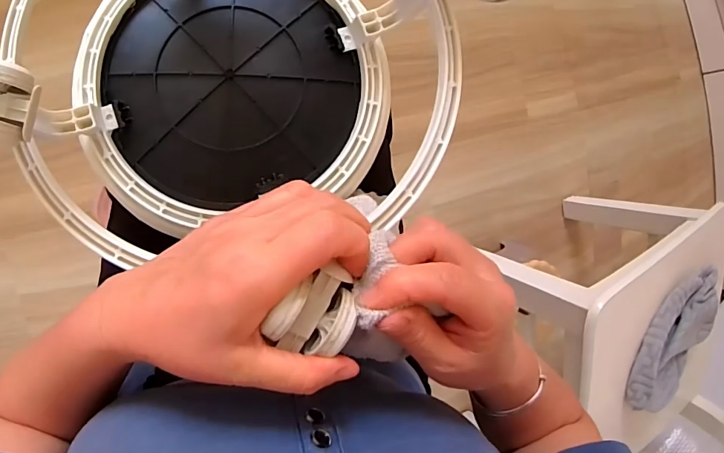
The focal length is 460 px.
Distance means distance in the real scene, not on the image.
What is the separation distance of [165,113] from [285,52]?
0.103m

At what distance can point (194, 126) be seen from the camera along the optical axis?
313 millimetres

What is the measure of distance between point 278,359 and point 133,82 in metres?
0.243

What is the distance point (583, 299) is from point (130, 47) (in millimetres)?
579

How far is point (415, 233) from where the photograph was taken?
214mm

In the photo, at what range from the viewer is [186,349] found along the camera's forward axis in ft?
0.586

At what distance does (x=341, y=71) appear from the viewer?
0.341m

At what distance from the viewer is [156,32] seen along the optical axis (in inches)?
11.83

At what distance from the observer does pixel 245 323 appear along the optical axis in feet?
0.589

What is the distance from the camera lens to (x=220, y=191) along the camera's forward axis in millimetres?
323

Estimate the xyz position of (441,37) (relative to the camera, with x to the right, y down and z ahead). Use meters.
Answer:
(0.053, -0.112, 0.261)

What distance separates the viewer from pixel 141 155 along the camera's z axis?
307mm

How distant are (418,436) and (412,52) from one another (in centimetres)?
74.2

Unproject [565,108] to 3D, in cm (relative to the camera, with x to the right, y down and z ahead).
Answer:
(53.1, -27.1, 105.1)

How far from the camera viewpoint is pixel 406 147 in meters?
0.894

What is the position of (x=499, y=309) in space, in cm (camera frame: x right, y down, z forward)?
(6.6, 4.0, 20.7)

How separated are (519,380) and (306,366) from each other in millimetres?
145
